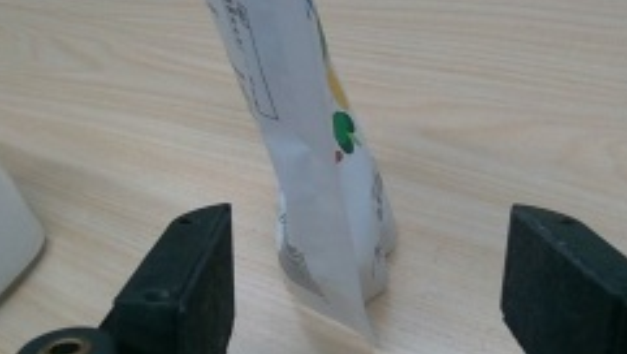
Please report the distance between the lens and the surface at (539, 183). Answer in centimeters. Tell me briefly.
Seen from the camera, the surface at (539, 183) lies at a depth of 21.8 cm.

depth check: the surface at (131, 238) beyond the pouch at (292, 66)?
yes

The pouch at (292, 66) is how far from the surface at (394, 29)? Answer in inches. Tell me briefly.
The straight-line distance between the surface at (394, 29) and the pouch at (292, 66) is 9.2 in.

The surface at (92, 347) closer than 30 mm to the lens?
no

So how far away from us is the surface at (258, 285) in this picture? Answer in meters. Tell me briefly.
The z-distance from the camera to the surface at (258, 285) is 0.201 m.

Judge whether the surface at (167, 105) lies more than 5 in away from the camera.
yes

